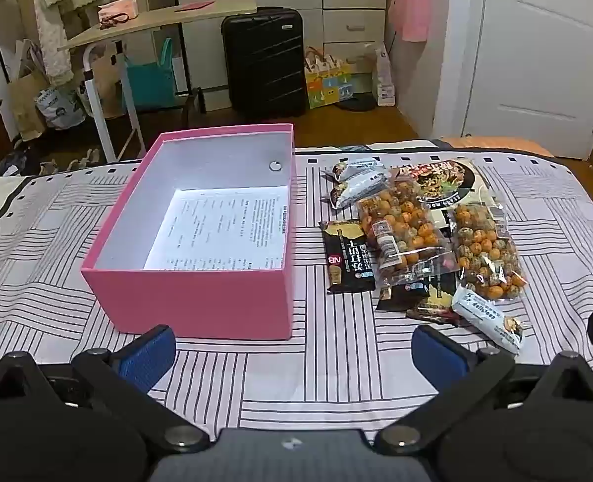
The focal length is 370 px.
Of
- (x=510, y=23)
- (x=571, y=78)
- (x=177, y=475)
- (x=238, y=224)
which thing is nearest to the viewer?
(x=177, y=475)

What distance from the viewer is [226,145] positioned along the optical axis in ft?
1.74

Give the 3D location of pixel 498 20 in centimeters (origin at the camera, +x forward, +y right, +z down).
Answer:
(107.9, 78.1, -84.4)

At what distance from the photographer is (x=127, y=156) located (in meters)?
1.28

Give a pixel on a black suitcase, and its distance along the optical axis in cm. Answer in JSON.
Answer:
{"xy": [263, 62], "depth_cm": 151.1}

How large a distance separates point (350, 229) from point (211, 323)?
220 millimetres

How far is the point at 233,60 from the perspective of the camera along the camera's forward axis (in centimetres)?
148.8

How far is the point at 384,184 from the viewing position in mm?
545

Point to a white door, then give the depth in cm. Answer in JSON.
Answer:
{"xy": [543, 35], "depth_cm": 108.7}

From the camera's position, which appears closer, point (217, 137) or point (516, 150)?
point (217, 137)

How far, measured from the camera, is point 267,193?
1.873 feet

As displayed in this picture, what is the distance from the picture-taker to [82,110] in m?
1.45

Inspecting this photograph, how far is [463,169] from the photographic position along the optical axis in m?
0.51

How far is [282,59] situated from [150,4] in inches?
29.34

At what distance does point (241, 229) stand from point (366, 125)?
1.35 meters

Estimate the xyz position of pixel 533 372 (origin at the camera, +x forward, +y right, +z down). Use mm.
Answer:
(80, 64, 35)

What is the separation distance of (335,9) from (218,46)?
613mm

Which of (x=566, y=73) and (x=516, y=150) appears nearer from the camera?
(x=516, y=150)

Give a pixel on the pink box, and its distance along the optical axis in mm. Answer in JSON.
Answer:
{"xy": [206, 303], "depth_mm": 334}

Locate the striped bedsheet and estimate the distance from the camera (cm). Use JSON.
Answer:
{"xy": [37, 243], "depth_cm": 49.7}

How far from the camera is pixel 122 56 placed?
1.14m
